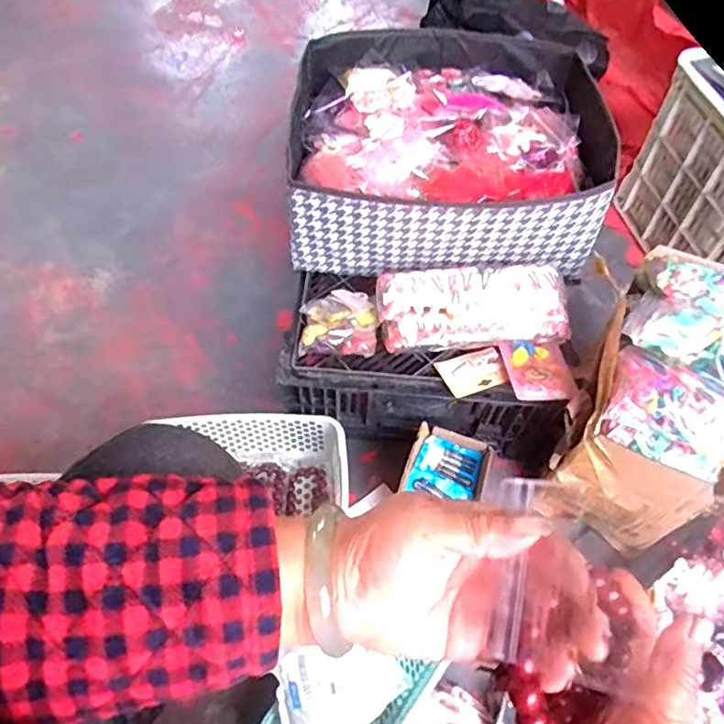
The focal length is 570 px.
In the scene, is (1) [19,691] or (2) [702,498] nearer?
(1) [19,691]

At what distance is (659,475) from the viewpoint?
600mm

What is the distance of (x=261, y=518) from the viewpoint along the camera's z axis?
0.282 m

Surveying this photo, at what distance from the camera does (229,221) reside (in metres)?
1.094

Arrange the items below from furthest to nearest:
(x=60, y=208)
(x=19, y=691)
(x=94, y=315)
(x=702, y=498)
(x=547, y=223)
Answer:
(x=60, y=208) > (x=94, y=315) > (x=547, y=223) > (x=702, y=498) > (x=19, y=691)

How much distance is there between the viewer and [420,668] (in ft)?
2.313

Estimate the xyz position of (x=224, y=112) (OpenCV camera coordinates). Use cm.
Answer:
(-32.7, -59.3, 134.3)

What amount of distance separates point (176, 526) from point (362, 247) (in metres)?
0.522

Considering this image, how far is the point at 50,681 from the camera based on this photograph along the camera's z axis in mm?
249

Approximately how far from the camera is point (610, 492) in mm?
645

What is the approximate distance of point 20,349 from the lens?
3.123 feet

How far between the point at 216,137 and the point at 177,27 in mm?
498

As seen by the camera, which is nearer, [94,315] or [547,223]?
[547,223]

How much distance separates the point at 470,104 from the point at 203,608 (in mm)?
725

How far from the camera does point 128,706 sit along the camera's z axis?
27.1 centimetres

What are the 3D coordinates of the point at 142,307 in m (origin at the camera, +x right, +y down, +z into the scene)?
(-0.386, -0.096, 0.995)

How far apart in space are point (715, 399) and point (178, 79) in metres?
1.353

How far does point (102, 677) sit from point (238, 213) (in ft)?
3.129

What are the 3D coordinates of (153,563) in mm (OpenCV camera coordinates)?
(-98, 95, 267)

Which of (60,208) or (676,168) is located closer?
(676,168)

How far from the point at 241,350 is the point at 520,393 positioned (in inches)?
20.49

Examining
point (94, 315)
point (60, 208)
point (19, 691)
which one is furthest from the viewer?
point (60, 208)

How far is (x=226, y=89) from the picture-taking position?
4.558ft
